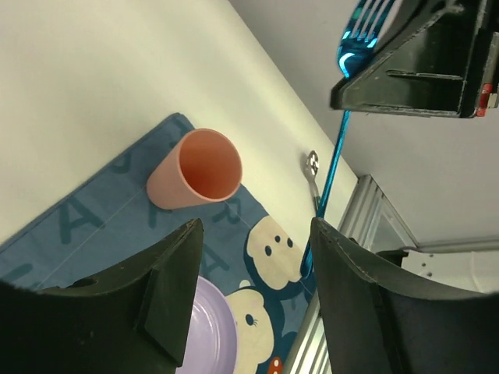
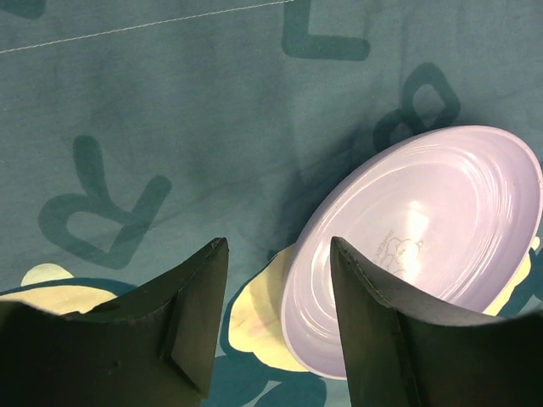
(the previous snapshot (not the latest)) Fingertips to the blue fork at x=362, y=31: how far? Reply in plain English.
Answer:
The fingertips are 12.4 cm from the blue fork at x=362, y=31.
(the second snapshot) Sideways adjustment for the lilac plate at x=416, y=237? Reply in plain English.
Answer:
I'd say 9.8 cm right.
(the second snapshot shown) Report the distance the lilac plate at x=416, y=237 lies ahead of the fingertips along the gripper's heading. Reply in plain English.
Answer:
Close to 5.1 cm.
